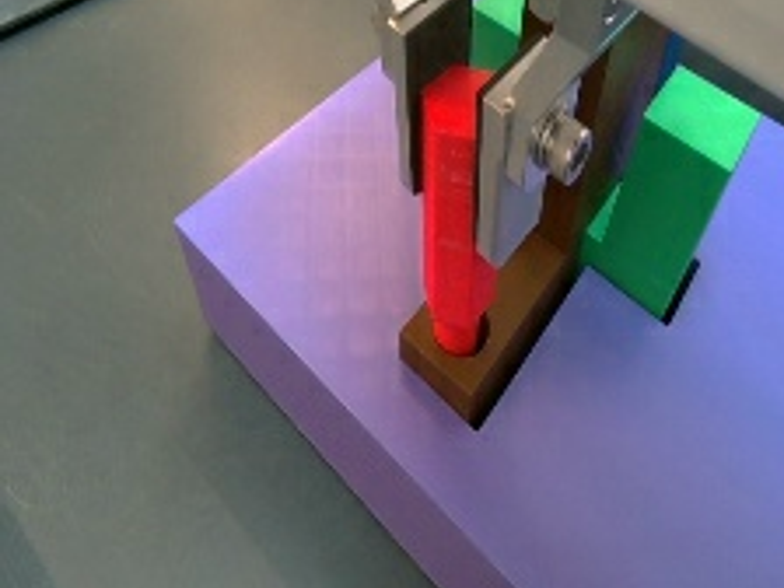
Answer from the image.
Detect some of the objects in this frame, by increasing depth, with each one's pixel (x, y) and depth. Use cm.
green block: [694, 134]; 17.2 cm
brown block: [537, 278]; 19.9 cm

